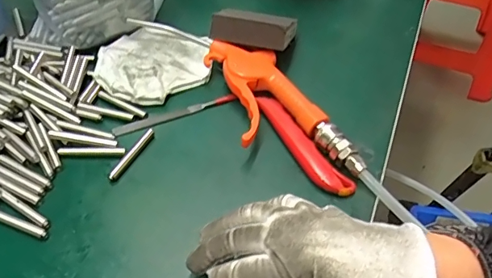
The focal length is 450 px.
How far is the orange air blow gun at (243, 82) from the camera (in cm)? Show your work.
Opposite edges: (127, 19), (365, 169)
Real size ≈ 26.2 cm
Apparent size = √((365 − 127)² + (169 − 19)²) = 281 px
Distance = focal length × real size / apparent size = 450 × 26.2 / 281 = 42.0 cm
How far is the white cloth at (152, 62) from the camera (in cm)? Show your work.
Opposite edges: (94, 68), (211, 67)
Real size ≈ 11.7 cm
Apparent size = √((211 − 94)² + (68 − 67)²) = 117 px
Distance = focal length × real size / apparent size = 450 × 11.7 / 117 = 45.0 cm
